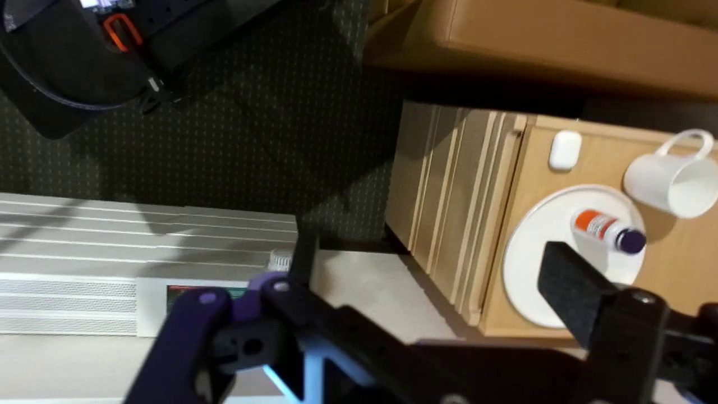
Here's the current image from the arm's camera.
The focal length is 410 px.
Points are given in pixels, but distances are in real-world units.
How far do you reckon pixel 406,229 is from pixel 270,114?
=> 56 cm.
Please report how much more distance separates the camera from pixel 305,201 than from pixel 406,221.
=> 21 cm.
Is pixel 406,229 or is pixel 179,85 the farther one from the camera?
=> Pixel 406,229.
